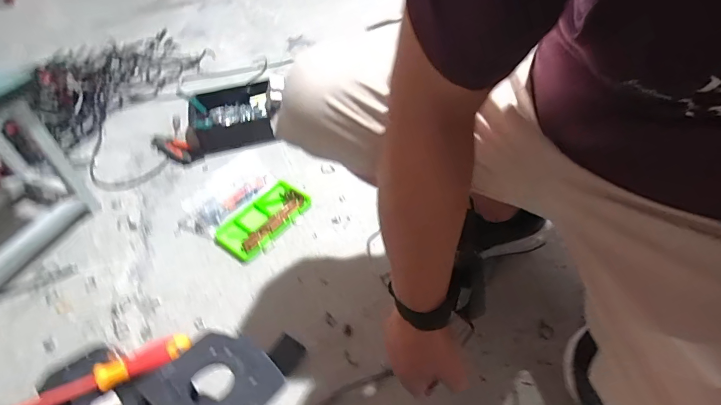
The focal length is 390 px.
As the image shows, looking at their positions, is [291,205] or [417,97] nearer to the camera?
[417,97]

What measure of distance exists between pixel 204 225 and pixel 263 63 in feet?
2.106

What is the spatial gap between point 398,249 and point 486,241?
0.309 m

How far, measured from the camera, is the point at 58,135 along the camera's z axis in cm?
98.0

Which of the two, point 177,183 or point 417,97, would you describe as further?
point 177,183

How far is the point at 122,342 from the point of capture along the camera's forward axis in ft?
2.072

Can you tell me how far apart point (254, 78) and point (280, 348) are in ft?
2.760

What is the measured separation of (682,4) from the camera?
0.737ft

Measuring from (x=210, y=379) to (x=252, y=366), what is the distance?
0.047 meters

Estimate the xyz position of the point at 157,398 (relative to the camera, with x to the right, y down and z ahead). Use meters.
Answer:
(-0.235, 0.226, 0.448)

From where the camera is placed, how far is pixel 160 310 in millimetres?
682

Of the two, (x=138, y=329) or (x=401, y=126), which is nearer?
(x=401, y=126)

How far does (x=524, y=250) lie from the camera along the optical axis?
2.266 feet

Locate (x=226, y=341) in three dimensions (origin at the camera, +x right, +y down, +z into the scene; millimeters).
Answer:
(-177, 185, 515)

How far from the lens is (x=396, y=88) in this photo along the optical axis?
32.3 cm

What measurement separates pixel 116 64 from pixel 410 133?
1.187m

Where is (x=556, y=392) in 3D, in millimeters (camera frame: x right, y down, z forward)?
(283, 274, 559)

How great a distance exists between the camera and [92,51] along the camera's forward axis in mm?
1290

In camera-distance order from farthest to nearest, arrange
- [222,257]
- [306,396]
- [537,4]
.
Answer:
[222,257] > [306,396] > [537,4]

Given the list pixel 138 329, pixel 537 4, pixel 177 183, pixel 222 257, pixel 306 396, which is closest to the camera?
pixel 537 4

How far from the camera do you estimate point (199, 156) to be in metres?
0.945

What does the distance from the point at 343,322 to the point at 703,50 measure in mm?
561

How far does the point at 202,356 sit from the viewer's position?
19.19 inches
